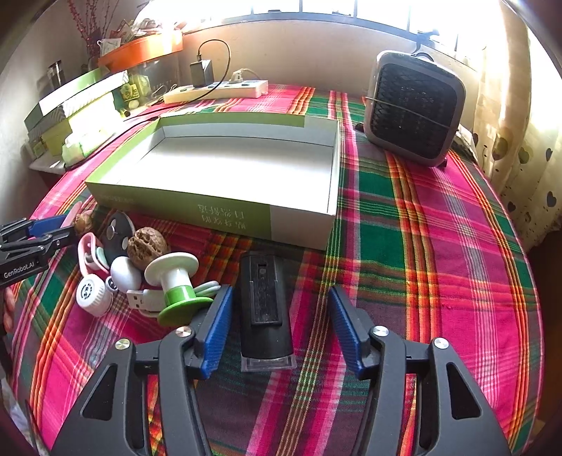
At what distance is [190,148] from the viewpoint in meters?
0.233

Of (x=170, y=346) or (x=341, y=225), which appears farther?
(x=341, y=225)

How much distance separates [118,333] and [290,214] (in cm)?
13.9

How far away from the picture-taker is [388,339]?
6.7 cm

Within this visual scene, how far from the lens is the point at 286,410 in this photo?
0.084 m

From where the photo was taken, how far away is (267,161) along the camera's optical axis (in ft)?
0.684

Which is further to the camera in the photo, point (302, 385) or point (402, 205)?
point (402, 205)

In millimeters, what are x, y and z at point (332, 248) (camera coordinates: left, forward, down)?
(-37, 146, 9)

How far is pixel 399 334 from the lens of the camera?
0.351 ft

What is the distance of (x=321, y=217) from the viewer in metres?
0.120

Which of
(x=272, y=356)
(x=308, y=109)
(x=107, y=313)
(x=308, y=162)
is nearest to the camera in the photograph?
(x=272, y=356)

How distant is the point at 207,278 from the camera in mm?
132

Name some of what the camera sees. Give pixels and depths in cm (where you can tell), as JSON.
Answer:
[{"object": "grey fan heater", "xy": [415, 105], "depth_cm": 17.0}, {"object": "walnut", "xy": [144, 243], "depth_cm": 11.5}, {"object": "USB plug", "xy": [141, 300], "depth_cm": 10.5}, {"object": "empty green-and-white box", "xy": [196, 207], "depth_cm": 13.8}, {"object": "green-and-white spool", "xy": [176, 280], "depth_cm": 10.3}, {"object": "white cap", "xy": [90, 293]}]

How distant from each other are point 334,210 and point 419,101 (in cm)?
18.3

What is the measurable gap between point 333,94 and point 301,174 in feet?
1.127

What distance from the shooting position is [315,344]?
10.7 cm

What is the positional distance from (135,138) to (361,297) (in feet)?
0.956

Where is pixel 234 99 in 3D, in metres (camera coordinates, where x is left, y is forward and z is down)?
(0.090, 0.360, -0.270)
